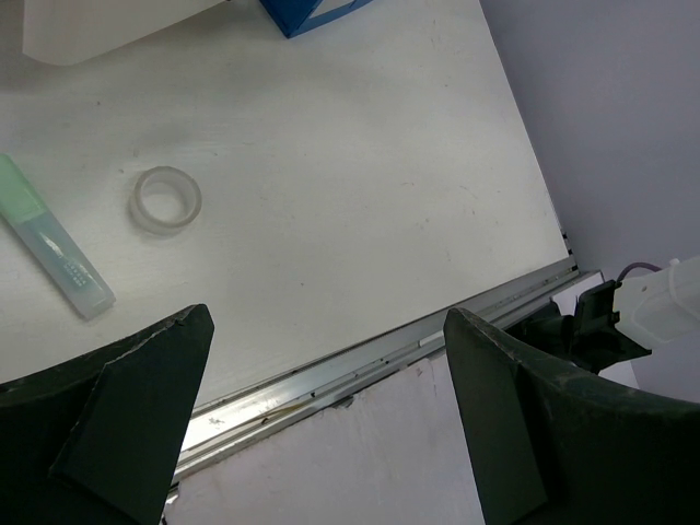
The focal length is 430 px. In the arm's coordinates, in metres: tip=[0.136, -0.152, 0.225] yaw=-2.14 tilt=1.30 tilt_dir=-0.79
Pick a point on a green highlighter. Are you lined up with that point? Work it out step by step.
Green highlighter: at (55, 252)
Where the gripper would land if it went straight down: (156, 366)
Offset right in the image ≈ -0.076 m
Offset up in the image ≈ 0.067 m
Image right, in the arm's axes = (cos(yaw), sin(yaw)) = (cos(-2.14), sin(-2.14)) = (-0.539, -0.842)
Image up, in the arm's axes = (-sin(yaw), cos(yaw)) = (0.842, -0.539)
Move = offset right × image right + offset up × image up = -0.076 × (-0.539, -0.842) + 0.067 × (0.842, -0.539) = (0.097, 0.028) m
New position = tip + move = (0.136, -0.152) + (0.097, 0.028) = (0.233, -0.124) m
Distance to move = √(0.097² + 0.028²) = 0.101 m
Lined up (within 0.02 m)? 0.101 ≥ 0.02, so no
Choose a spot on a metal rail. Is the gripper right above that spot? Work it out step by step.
Metal rail: at (361, 366)
Where the gripper would land if it went straight down: (156, 366)
Offset right in the image ≈ 0.194 m
Offset up in the image ≈ 0.012 m
Image right, in the arm's axes = (cos(yaw), sin(yaw)) = (cos(-2.14), sin(-2.14)) = (-0.539, -0.842)
Image up, in the arm's axes = (-sin(yaw), cos(yaw)) = (0.842, -0.539)
Move = offset right × image right + offset up × image up = 0.194 × (-0.539, -0.842) + 0.012 × (0.842, -0.539) = (-0.094, -0.170) m
New position = tip + move = (0.136, -0.152) + (-0.094, -0.170) = (0.042, -0.322) m
Distance to move = √((-0.094)² + (-0.170)²) = 0.194 m
Lined up (within 0.02 m)? 0.194 ≥ 0.02, so no
